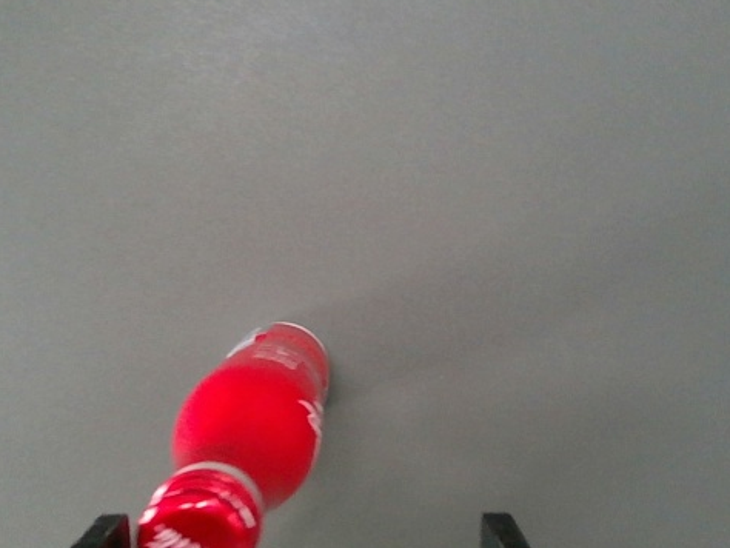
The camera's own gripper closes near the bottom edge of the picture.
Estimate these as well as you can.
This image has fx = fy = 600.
Align with the bottle near (248, 424): left or right? Reply in plain English.
Hmm, left.

What is the depth gap between the gripper fingertips and the bottle near (248, 424), along the approach direction only? A rough figure will do. Reply in plain English.
Still 21 millimetres.

Looking through the wrist camera, do I go up or down to face the bottle near (248, 424) head-on? Reply in plain English.
Go up.

